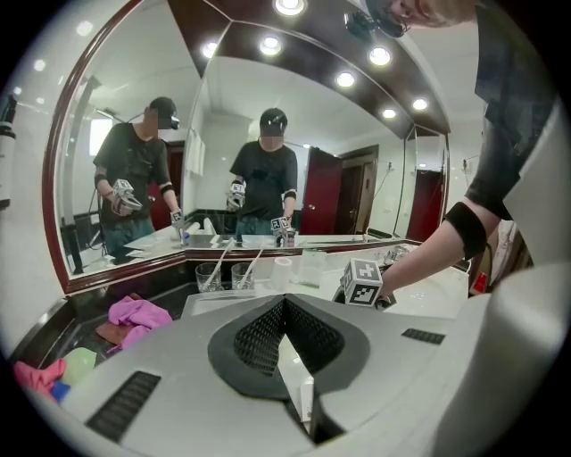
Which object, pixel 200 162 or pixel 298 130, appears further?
pixel 298 130

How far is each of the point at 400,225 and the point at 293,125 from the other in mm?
1808

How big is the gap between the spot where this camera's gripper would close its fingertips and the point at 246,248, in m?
0.38

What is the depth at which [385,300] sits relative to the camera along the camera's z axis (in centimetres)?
25.6

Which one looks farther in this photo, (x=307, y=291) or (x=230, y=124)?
(x=230, y=124)

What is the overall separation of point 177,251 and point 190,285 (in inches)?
5.35

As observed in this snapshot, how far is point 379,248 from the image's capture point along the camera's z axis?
29.10 inches

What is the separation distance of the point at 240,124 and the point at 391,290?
2.10 m

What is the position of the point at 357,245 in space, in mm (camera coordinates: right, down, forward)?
(401, 106, 655)

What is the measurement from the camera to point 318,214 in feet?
6.58

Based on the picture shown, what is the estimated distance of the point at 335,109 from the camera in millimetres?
1138

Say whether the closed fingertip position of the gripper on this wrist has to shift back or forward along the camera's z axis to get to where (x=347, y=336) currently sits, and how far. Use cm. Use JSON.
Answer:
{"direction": "back", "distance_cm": 6.4}

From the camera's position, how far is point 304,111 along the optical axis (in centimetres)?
126.2

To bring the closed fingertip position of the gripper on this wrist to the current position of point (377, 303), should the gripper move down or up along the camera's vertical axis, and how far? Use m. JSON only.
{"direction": "down", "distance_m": 0.133}

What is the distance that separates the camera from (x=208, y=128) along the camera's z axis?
1.35 m

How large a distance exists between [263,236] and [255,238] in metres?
0.08

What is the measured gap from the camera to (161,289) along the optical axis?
321 mm

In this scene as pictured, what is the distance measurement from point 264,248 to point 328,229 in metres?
1.90

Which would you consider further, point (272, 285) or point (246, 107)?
point (246, 107)

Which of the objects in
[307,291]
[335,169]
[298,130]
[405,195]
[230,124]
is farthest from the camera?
[335,169]

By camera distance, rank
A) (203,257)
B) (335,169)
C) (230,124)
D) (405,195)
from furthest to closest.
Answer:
(335,169)
(230,124)
(405,195)
(203,257)

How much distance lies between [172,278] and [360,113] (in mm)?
1997

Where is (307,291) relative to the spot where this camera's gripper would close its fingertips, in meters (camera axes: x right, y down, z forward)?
(0.088, 0.190, 0.357)

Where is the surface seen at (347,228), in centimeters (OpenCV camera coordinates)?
(110.2, 5.0, 211.6)

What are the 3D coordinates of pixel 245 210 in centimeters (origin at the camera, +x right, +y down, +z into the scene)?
(-29.4, -13.0, 108.4)

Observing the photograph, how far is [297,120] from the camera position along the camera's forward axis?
4.772 ft

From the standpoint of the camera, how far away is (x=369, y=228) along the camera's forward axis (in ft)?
5.03
